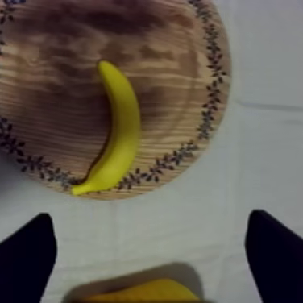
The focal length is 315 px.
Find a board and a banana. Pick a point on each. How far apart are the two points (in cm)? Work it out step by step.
Board: pixel (37, 72), depth ≈ 31.0 cm
Banana: pixel (115, 129), depth ≈ 32.9 cm
Offset across the image ≈ 10.5 cm
Depth offset = 32.9 - 31.0 = 1.9 cm
Straight-line distance = sqrt(offset across the image^2 + depth offset^2) = sqrt(10.5^2 + 1.9^2) = 10.7 cm
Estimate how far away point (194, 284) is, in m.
0.451
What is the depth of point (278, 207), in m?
0.476
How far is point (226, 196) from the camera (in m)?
0.433
